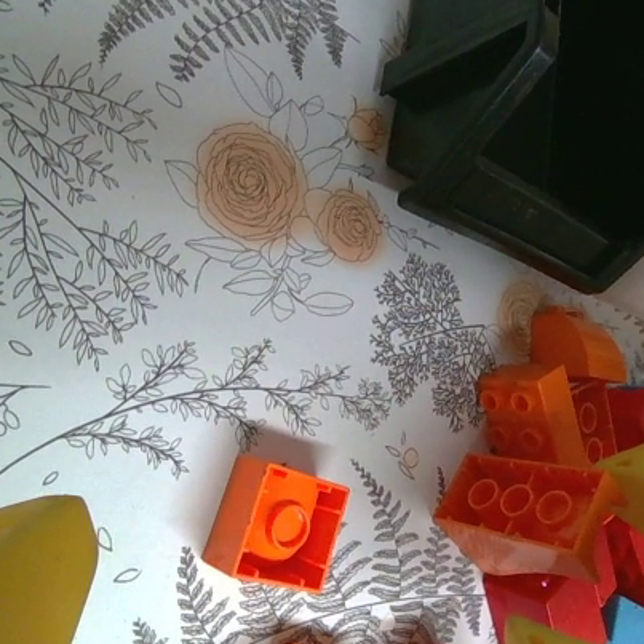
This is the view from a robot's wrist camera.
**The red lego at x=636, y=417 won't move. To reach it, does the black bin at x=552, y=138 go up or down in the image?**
down

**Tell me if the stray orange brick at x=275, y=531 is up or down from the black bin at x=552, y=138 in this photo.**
down

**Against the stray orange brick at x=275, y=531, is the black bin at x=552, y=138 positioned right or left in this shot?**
right

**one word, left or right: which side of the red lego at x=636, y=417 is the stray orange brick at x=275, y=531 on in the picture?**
left

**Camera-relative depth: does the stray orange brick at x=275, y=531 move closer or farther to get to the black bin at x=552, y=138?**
farther

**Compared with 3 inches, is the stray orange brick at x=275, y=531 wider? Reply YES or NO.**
NO

